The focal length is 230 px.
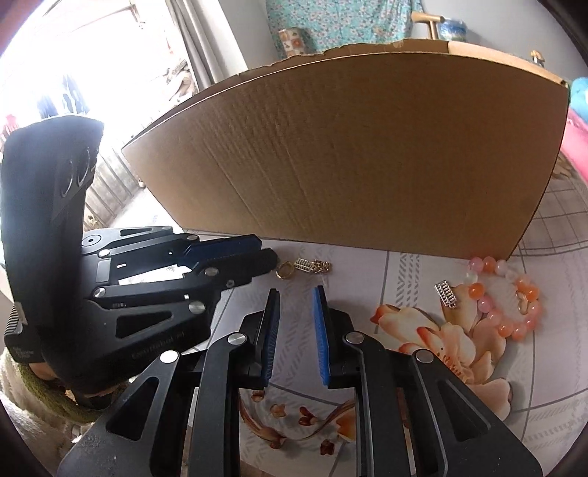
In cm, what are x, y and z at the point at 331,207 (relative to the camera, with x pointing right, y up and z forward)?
(1.7, 1.8, 11.8)

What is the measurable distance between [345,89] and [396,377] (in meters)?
0.099

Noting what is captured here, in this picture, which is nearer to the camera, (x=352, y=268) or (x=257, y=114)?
(x=257, y=114)

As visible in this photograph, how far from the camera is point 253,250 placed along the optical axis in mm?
150

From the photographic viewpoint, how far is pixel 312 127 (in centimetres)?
8.2

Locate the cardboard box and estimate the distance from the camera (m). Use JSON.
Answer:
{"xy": [367, 165], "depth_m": 0.088}

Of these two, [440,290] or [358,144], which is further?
[440,290]

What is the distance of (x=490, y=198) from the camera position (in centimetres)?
7.2

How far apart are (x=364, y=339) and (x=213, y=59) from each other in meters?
1.945

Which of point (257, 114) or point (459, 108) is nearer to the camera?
point (459, 108)

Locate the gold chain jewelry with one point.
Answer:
(305, 266)

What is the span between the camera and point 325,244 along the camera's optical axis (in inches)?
5.88

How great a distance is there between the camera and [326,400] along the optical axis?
0.291 ft

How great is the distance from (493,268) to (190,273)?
0.164 m

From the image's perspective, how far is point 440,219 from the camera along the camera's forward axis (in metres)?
0.094

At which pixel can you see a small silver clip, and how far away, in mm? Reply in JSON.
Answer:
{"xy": [445, 294], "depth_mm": 101}

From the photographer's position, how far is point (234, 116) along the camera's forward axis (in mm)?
87

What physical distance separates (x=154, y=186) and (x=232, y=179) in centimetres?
10.2

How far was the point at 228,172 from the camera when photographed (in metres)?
0.121

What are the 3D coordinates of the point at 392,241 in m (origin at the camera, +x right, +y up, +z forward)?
(0.053, 0.000, 0.122)
